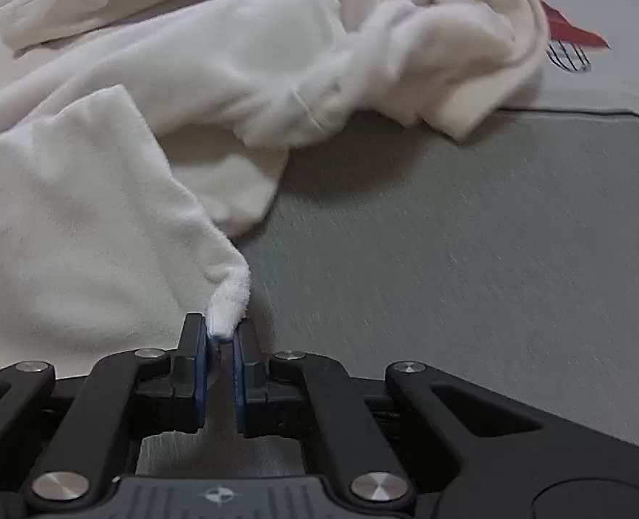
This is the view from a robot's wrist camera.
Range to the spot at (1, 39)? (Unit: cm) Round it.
25 cm
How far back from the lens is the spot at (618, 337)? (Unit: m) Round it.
0.21 m
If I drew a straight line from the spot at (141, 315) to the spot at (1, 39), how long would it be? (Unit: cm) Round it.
22 cm
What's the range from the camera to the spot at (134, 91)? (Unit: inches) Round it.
8 in
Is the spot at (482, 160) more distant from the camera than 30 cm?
No
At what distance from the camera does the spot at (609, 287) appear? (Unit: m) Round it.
0.22 m
